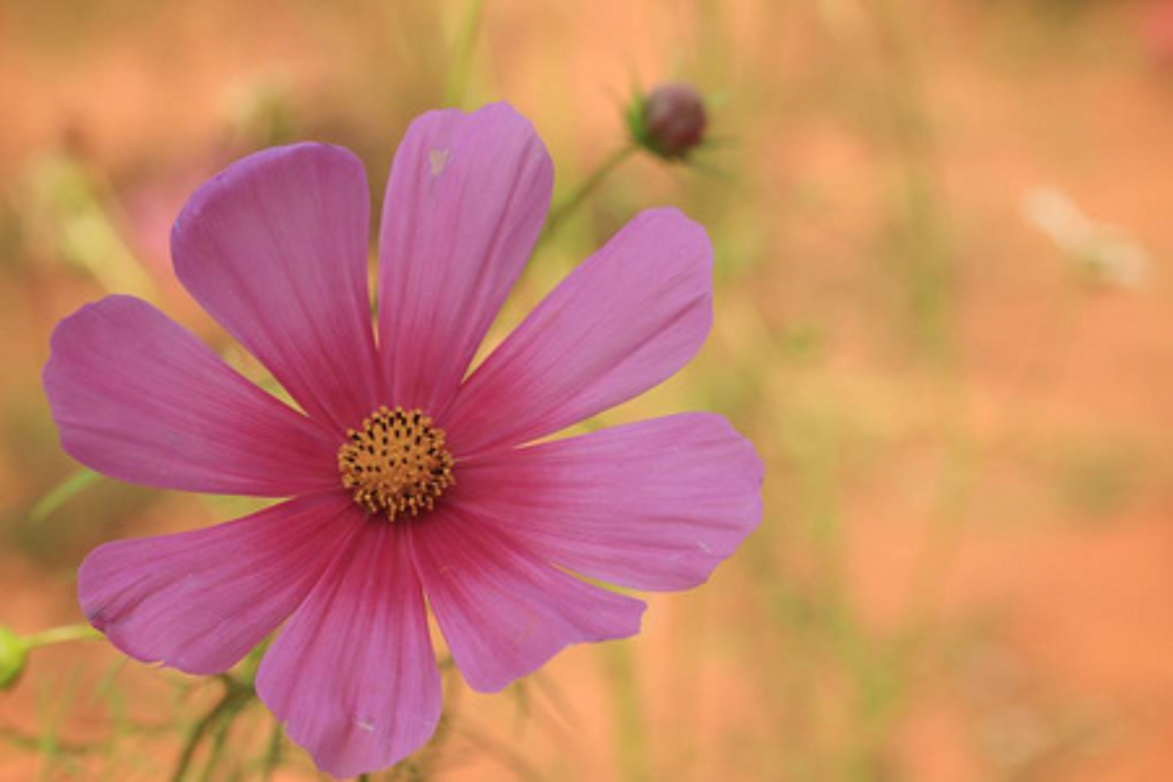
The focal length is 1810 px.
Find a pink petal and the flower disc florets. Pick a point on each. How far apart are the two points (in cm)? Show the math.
Pink petal: at (454, 243), depth ≈ 19.1 cm
Flower disc florets: at (397, 462), depth ≈ 19.2 cm
Gap in the image plane ≈ 2.4 cm
Depth gap = 19.2 − 19.1 = 0.1 cm
Total distance = √(gap in the image plane² + depth gap²) = √(2.4² + 0.1²) = 2.4 cm
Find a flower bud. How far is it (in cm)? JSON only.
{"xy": [668, 121], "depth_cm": 20.6}
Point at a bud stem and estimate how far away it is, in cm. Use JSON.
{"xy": [587, 188], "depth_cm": 20.1}
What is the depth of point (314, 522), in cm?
19.2
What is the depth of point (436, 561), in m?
0.192
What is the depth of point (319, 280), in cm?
18.7
